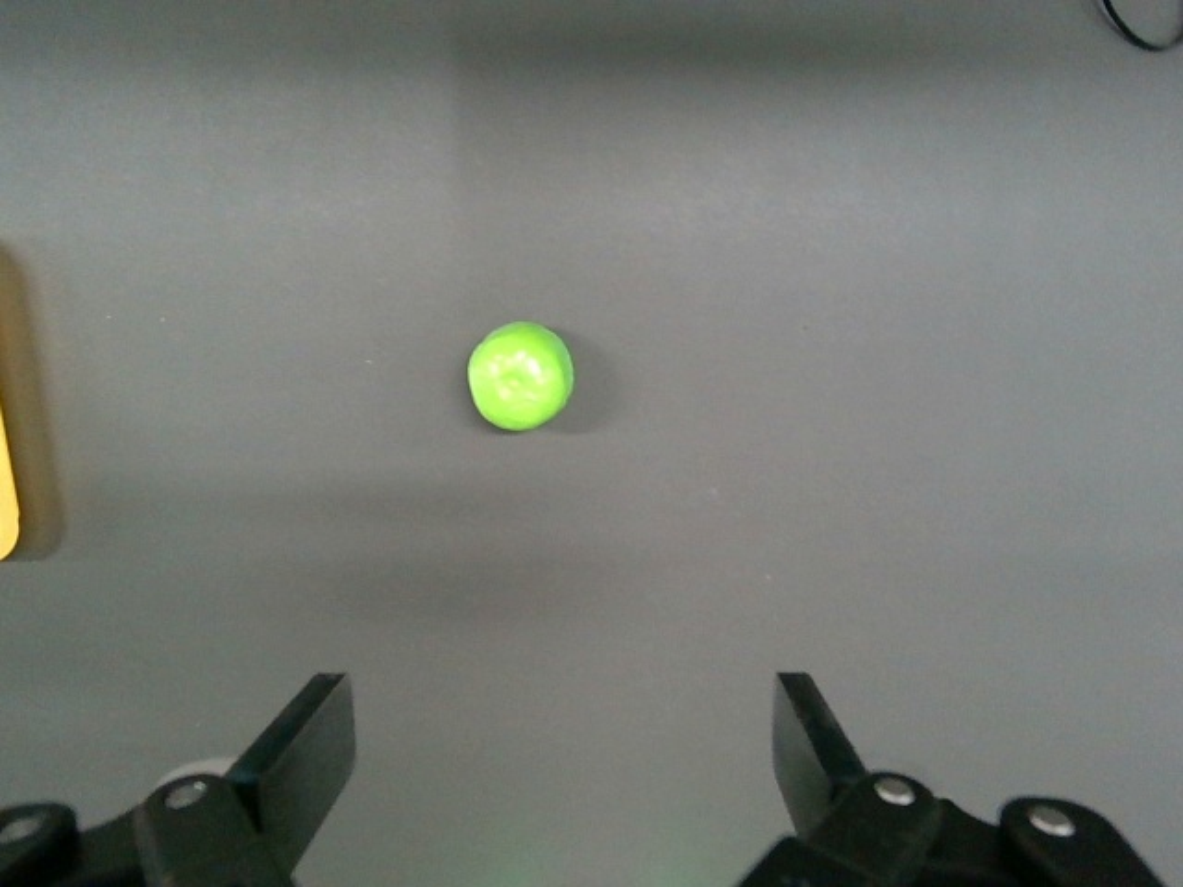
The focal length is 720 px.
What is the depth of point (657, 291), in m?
0.544
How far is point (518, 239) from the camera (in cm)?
53.8
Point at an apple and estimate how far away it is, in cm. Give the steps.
Pixel: (522, 376)
Opposite edges: (497, 329), (544, 423)
Apparent size = sqrt((544 - 497)^2 + (423 - 329)^2) = 105 px
Actual size ≈ 7.4 cm
Depth = focal length * actual size / apparent size = 720 * 7.4 / 105 = 50.7 cm
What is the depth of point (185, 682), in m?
0.626
